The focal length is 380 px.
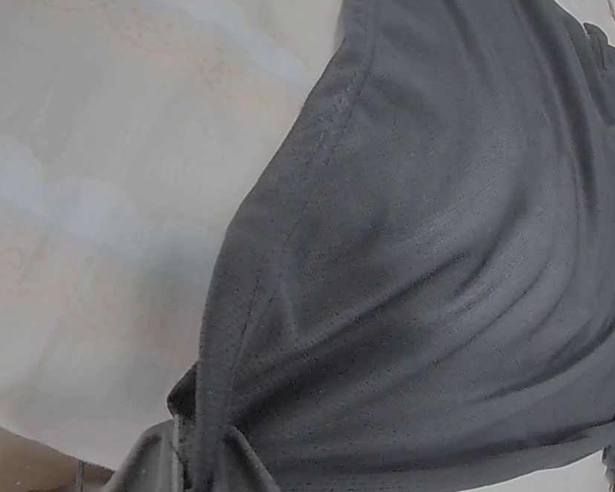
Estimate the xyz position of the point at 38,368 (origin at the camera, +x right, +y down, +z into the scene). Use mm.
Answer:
(-67, 33, 80)

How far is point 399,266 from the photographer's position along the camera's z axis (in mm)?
142

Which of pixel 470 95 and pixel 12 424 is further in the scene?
pixel 470 95

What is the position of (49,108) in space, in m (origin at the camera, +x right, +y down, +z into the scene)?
(-0.065, -0.036, 0.080)

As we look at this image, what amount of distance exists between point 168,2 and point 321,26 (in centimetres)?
6.2

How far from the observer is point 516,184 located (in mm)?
195

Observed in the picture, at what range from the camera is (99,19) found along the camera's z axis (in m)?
0.089

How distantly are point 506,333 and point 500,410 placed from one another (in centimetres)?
4.0

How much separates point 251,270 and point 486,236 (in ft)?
0.381

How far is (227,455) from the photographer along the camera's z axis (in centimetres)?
7.7

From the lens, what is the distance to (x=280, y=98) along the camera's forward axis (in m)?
0.124

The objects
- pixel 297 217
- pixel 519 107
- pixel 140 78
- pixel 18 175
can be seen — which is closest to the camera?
pixel 18 175

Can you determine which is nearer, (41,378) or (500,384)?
(41,378)

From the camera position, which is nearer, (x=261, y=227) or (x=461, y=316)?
(x=261, y=227)

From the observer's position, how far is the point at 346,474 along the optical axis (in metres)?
0.134

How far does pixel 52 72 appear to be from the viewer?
8.1cm

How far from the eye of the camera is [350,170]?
0.133m

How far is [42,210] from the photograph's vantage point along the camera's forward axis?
0.259 feet

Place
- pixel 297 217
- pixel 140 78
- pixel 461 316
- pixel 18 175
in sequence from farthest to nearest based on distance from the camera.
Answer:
pixel 461 316 > pixel 297 217 > pixel 140 78 > pixel 18 175

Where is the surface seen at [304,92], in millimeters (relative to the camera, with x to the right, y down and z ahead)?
(0, -52, 129)

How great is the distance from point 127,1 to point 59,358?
0.107 metres

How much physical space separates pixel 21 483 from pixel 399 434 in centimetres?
48.3

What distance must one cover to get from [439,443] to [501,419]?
49 millimetres
